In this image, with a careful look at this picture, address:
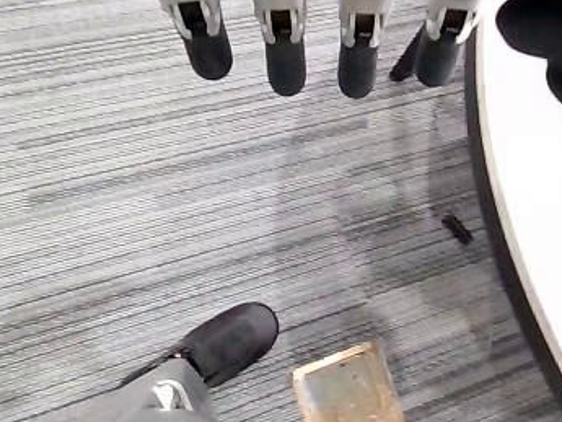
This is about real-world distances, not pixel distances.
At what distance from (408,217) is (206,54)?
20.93 inches

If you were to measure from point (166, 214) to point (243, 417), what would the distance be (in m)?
0.262

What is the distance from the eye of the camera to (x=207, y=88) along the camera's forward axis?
676 millimetres

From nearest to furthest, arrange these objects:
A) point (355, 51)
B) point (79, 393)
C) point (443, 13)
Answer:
point (443, 13) → point (355, 51) → point (79, 393)

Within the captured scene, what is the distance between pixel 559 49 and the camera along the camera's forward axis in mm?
67

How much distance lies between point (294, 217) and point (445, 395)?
0.961ft

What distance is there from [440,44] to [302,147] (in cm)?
51.3

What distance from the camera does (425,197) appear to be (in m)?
0.651

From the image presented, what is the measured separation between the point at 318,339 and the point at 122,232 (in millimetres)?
274

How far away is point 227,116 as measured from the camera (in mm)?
668

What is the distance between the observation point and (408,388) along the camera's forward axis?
0.599 meters

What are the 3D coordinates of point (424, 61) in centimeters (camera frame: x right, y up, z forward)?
(5.0, 5.2, 16.6)

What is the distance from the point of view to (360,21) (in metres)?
0.152

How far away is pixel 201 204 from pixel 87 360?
220mm

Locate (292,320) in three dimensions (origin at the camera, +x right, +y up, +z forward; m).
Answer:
(0.015, -0.135, 0.614)

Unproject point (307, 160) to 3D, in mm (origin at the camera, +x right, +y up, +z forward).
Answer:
(36, 68, 658)

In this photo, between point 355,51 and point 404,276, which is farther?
point 404,276

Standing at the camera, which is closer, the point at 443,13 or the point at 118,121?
the point at 443,13

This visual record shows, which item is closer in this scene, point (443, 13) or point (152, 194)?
point (443, 13)

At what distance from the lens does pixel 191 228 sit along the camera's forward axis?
63.5cm

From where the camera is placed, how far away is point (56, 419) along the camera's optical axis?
0.583m

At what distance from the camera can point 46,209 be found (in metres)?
0.634

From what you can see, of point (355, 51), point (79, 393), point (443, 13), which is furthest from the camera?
point (79, 393)
